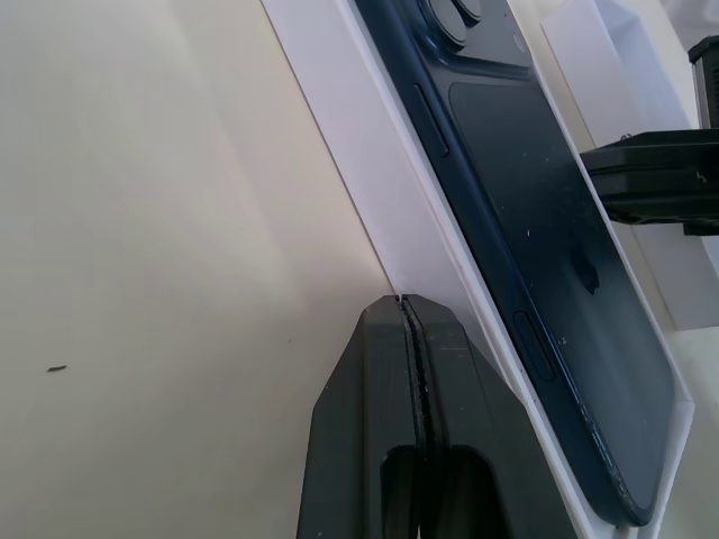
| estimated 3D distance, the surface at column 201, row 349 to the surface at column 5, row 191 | 38 millimeters. |
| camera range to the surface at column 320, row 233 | 102 millimeters. |
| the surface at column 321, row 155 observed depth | 108 millimeters. |
